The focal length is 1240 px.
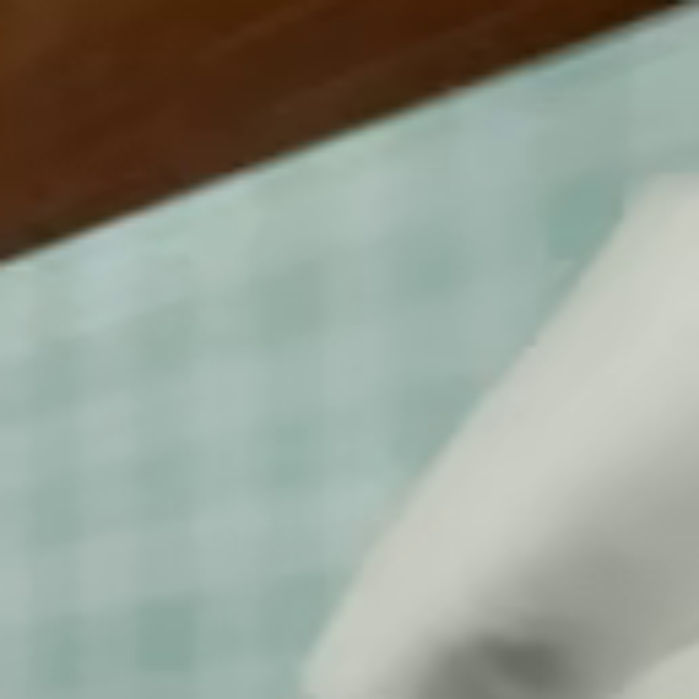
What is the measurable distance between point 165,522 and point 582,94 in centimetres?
29.3

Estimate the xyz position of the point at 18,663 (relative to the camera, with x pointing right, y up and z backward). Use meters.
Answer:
(-0.184, -0.174, -0.678)

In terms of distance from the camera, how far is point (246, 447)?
0.619 meters

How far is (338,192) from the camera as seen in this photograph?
0.617 m

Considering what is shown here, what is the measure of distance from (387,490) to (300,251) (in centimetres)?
13.0

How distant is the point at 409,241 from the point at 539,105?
3.30 inches

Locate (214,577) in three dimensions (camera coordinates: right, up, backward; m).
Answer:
(-0.068, -0.114, -0.617)

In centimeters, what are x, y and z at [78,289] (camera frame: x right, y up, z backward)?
(-15.0, 3.2, -70.1)

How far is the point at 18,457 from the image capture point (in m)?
0.703

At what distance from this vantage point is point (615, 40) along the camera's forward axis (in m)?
0.551

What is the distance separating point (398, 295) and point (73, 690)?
278mm

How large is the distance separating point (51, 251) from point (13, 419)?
0.320ft

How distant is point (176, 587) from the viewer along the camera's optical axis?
62.8 cm

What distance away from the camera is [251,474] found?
61.5 centimetres

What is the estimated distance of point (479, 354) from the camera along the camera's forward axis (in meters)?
0.561

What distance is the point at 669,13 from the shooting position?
21.32 inches

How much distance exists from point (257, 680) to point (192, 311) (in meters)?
0.194

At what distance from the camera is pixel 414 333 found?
58.1cm
